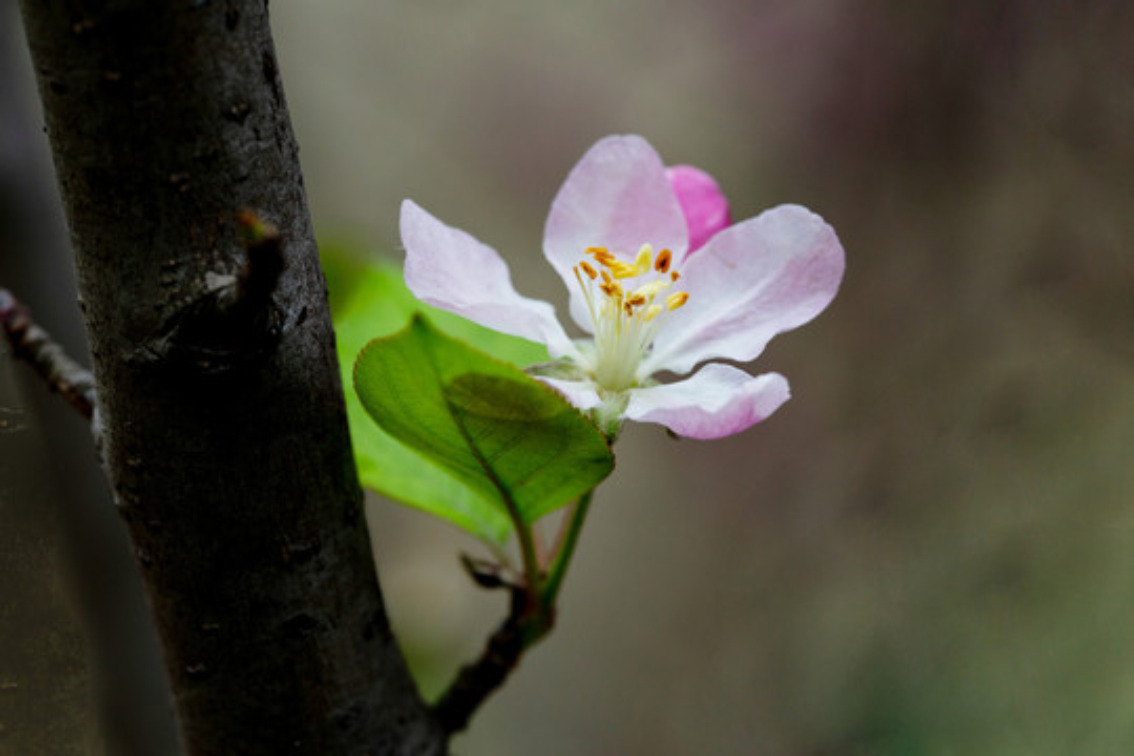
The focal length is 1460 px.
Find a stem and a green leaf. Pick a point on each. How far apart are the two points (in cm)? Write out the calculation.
Stem: pixel (513, 626), depth ~ 13.6 cm
Green leaf: pixel (376, 448), depth ~ 13.9 cm
Offset across the image ~ 2.1 cm
Depth offset = 13.9 - 13.6 = 0.3 cm
Straight-line distance = sqrt(offset across the image**2 + depth offset**2) = sqrt(2.1**2 + 0.3**2) = 2.1 cm
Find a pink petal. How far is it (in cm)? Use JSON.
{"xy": [612, 211], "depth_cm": 13.5}
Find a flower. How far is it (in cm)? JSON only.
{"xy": [645, 288], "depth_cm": 13.1}
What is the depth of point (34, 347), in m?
0.137
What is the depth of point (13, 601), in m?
0.127
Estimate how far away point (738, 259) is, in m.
0.129
